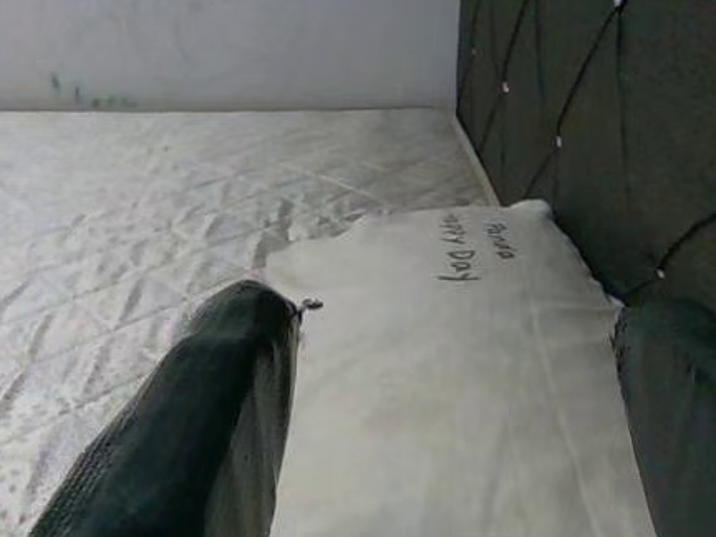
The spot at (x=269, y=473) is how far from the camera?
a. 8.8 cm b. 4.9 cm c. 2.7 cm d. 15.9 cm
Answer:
a
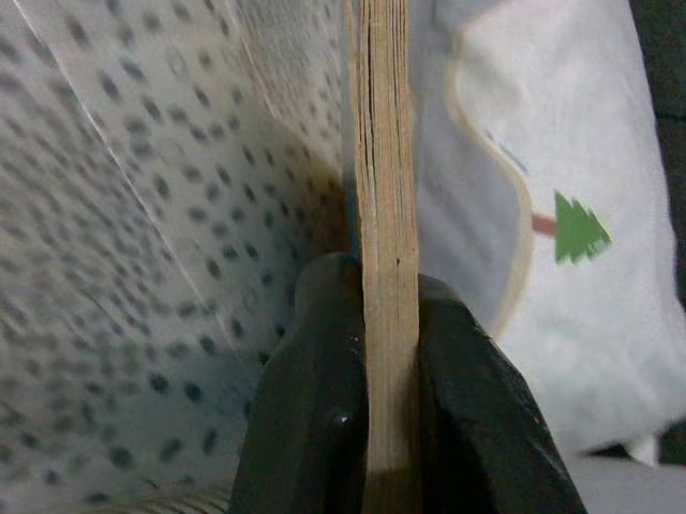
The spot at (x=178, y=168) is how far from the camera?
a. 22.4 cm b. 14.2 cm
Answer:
b
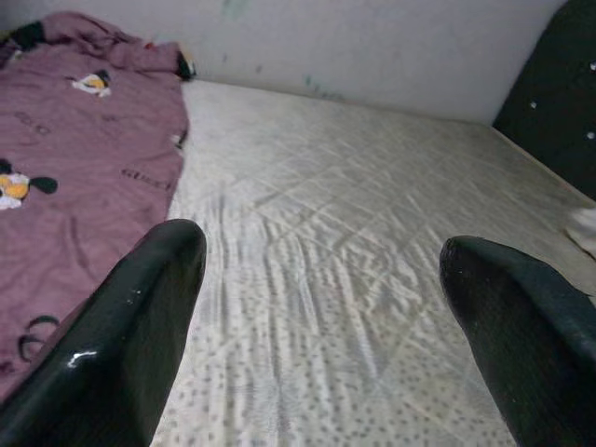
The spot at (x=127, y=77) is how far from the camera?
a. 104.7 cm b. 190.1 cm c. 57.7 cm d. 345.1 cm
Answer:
a
